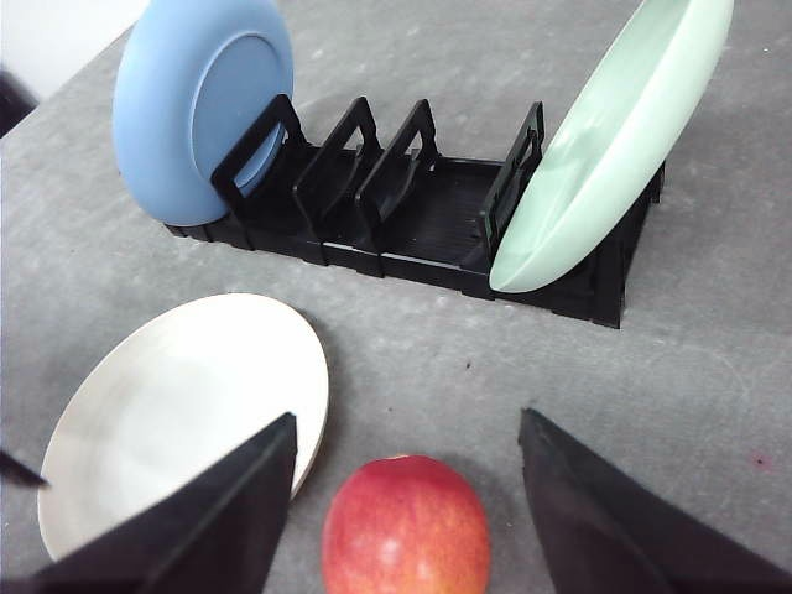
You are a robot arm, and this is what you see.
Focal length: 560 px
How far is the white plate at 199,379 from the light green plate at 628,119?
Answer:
About 332 mm.
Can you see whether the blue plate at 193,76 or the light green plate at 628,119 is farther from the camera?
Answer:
The blue plate.
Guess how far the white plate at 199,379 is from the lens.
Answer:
About 410 mm.
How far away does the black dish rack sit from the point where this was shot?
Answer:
About 434 mm.
